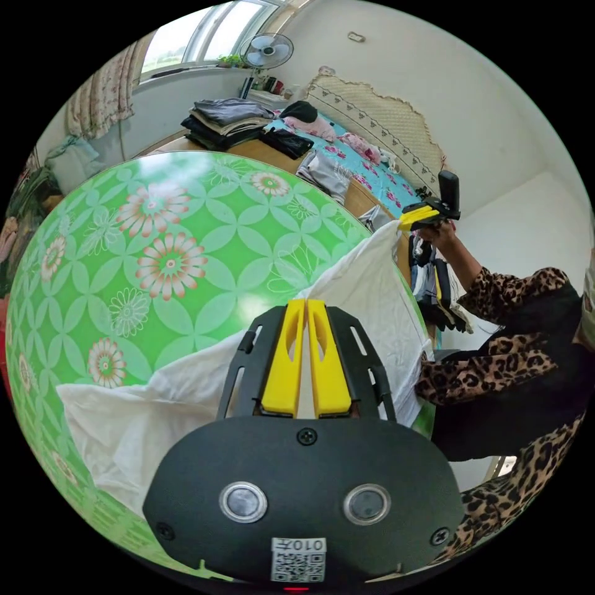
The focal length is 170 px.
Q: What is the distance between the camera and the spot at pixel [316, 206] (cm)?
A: 26.8 centimetres
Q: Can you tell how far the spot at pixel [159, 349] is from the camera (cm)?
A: 13.5 centimetres
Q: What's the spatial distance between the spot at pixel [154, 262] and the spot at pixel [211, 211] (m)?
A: 0.097 metres
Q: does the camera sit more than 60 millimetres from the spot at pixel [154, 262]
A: yes
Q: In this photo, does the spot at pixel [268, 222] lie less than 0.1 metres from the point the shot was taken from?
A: no
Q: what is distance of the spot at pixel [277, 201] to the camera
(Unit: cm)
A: 23.7 centimetres
